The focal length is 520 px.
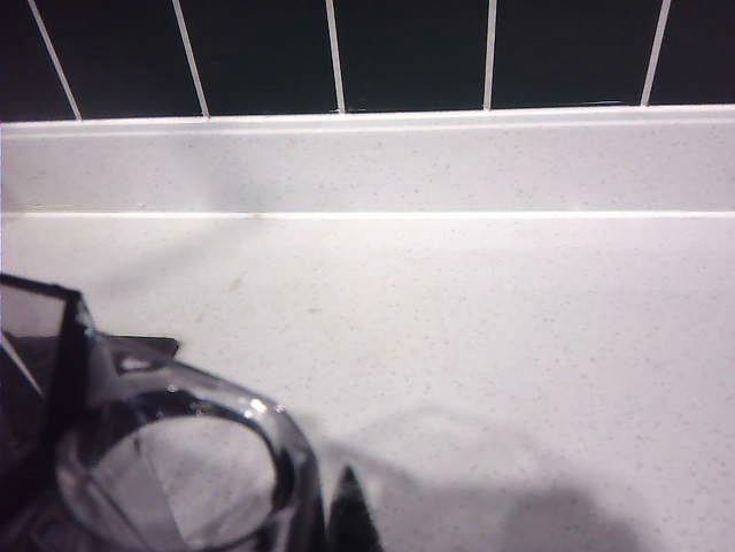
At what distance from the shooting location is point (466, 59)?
0.26m

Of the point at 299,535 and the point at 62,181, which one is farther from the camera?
the point at 62,181

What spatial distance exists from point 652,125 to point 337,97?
16.0cm

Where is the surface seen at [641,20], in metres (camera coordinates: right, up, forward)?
(0.123, 0.117, 0.241)

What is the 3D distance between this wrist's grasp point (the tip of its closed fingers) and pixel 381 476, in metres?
0.08

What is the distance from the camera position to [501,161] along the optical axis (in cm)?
27.6

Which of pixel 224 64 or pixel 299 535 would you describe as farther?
pixel 224 64

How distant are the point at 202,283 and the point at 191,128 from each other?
9.0 centimetres

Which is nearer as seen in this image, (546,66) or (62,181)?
(546,66)

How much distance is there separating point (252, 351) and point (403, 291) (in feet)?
0.25

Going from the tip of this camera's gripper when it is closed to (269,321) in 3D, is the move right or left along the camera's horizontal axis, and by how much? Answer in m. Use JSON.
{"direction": "left", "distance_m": 0.039}

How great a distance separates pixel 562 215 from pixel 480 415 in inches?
5.77

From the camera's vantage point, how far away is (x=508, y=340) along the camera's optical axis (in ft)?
0.71

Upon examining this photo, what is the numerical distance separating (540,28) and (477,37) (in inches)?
1.16

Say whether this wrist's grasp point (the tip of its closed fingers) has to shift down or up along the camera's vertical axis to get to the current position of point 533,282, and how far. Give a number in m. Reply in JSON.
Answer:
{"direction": "up", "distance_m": 0.033}

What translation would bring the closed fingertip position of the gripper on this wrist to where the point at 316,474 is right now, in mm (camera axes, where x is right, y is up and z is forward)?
(-9, -26, 71)

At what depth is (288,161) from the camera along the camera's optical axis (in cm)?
29.1

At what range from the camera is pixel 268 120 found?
0.29 meters

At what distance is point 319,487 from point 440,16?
214 mm

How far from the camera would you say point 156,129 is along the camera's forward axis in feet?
0.96

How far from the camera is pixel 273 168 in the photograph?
0.967ft

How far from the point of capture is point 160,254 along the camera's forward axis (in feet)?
0.95

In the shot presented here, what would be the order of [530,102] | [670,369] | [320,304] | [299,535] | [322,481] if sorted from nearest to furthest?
1. [299,535]
2. [322,481]
3. [670,369]
4. [320,304]
5. [530,102]

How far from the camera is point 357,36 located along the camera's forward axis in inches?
10.25

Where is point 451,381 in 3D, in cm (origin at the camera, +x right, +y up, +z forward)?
(3.0, -4.1, 20.1)

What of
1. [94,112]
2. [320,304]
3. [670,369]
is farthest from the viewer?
[94,112]

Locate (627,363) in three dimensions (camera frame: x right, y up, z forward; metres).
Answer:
(0.098, -0.035, 0.203)
